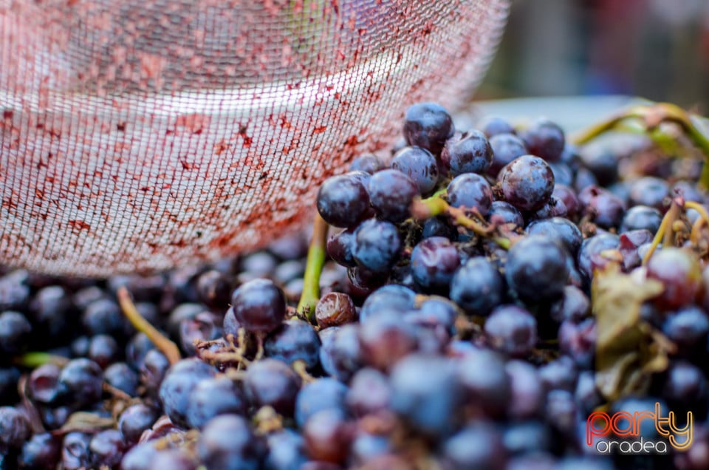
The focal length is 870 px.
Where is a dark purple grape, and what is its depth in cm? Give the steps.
Location: (427, 394)
Endpoints: (409, 355), (446, 434)
Apparent size = sqrt((446 - 409)^2 + (434 - 355)^2) = 87 px
Real size ≈ 1.5 cm
Depth = focal length * real size / apparent size = 870 * 1.5 / 87 = 15.0 cm
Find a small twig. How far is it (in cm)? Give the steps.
Location: (313, 270)
Endpoints: (306, 318), (321, 217)
Apparent size = sqrt((321 - 306)^2 + (318 - 217)^2) = 102 px
Real size ≈ 2.6 cm
Depth = focal length * real size / apparent size = 870 * 2.6 / 102 = 22.2 cm
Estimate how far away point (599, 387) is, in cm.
17.3
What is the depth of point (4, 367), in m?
0.254
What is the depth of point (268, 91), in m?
0.239
